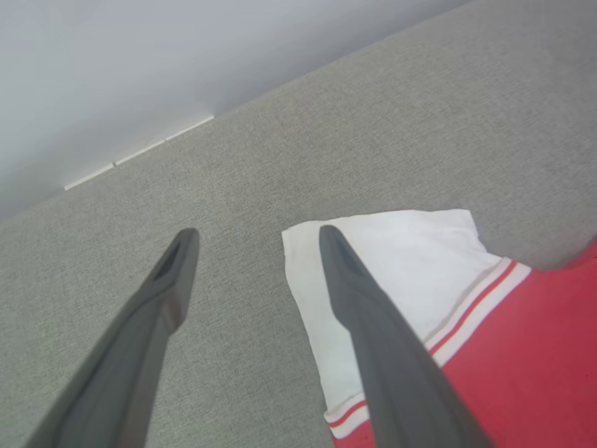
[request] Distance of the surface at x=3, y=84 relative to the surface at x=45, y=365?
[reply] 28.5 centimeters.
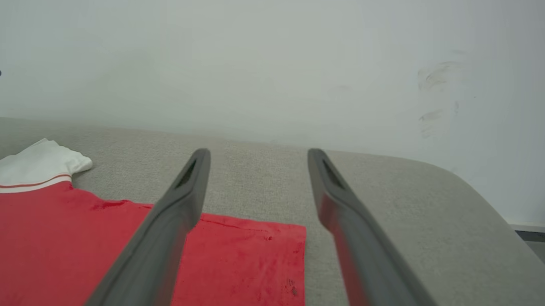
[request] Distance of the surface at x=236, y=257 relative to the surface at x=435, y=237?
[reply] 22.8 centimeters.
